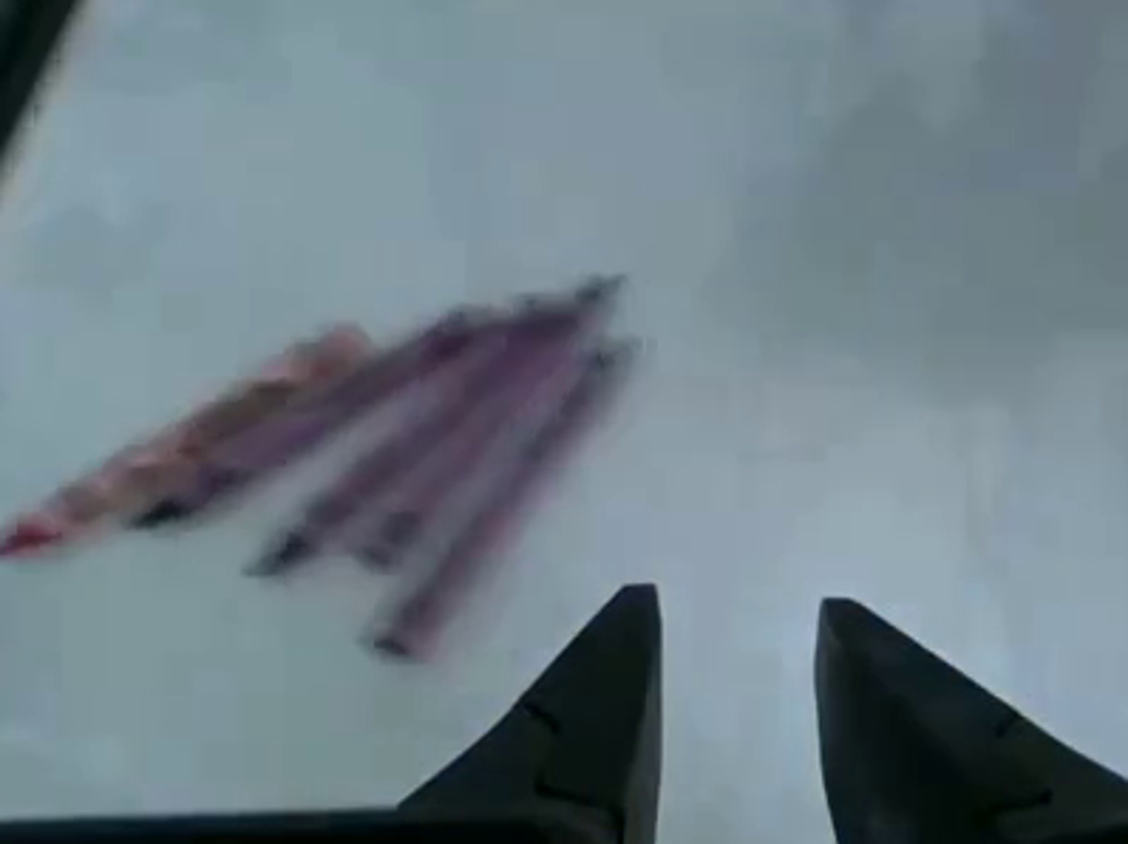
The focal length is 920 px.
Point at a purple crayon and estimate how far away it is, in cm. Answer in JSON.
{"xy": [423, 610], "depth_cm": 24.4}
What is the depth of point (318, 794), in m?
0.223
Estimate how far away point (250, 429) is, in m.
0.256
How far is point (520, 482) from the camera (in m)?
0.261
